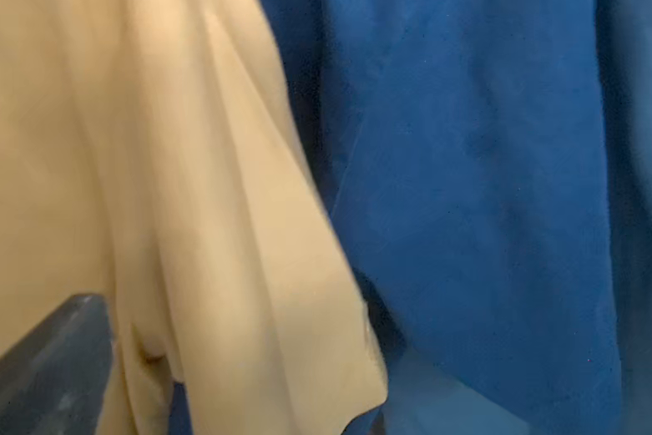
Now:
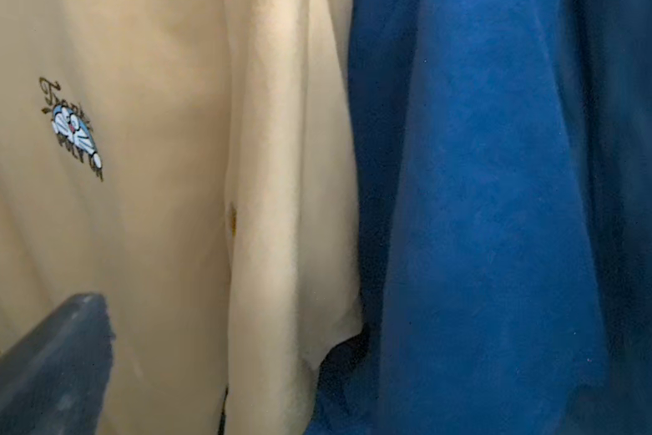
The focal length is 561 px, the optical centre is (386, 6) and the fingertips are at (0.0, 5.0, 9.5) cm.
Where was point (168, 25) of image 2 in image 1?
[3, 120]
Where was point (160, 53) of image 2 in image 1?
out of view
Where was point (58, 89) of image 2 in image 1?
out of view
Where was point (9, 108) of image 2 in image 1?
out of view
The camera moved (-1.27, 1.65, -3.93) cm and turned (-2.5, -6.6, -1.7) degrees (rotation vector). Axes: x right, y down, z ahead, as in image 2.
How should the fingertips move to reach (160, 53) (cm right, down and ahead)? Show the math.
Match in image 1: out of view, so can't triangulate
Depth ≈ 23.0 cm
Right of the camera = (x - centre x) · depth / focal length = (160 - 386) · 23.0 / 561 = -9.3 cm
Down from the camera = (y - centre y) · depth / focal length = (53 - 6) · 23.0 / 561 = 1.9 cm
Offset = (right, down, depth) - fingertips = (-9.3, 1.9, 23.0) - (0.0, 5.0, 9.5) = (-9.3, -3.1, 13.5) cm
Between the fingers? no
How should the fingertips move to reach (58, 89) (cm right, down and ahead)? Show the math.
Match in image 1: out of view, so can't triangulate
Depth ≈ 26.2 cm
Right of the camera ≈ -15.4 cm
Down from the camera ≈ 3.6 cm
Offset = (right, down, depth) - fingertips = (-15.4, 3.6, 26.2) - (0.0, 5.0, 9.5) = (-15.4, -1.4, 16.7) cm
Between the fingers? no
